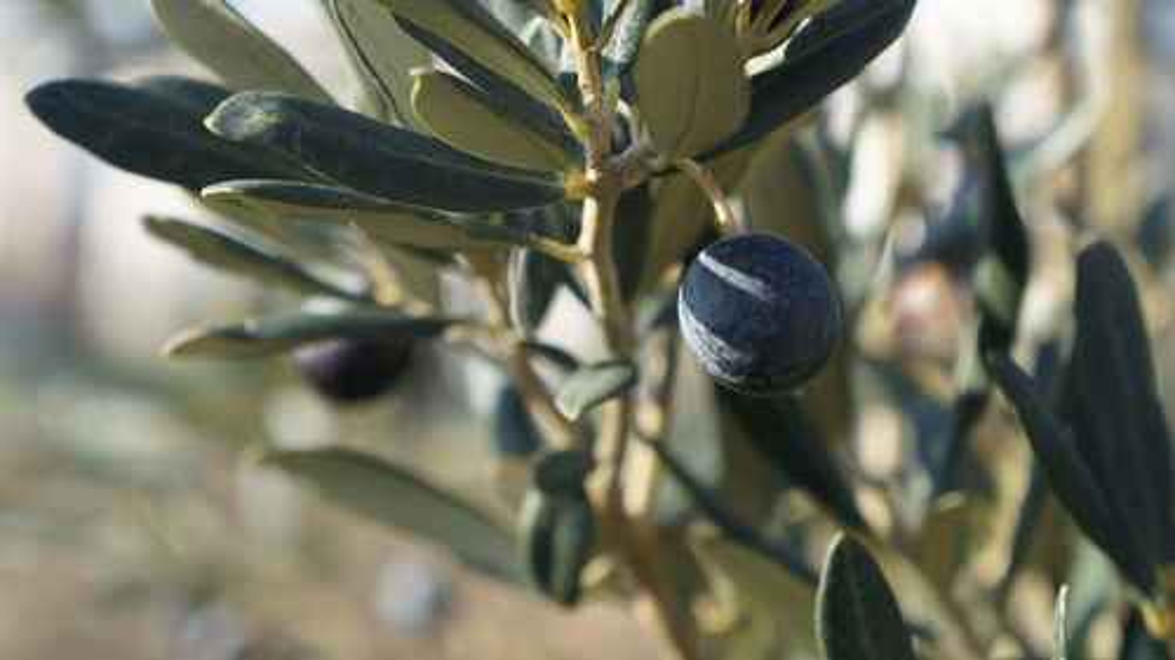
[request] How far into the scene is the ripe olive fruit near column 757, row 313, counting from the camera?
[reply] 21 cm
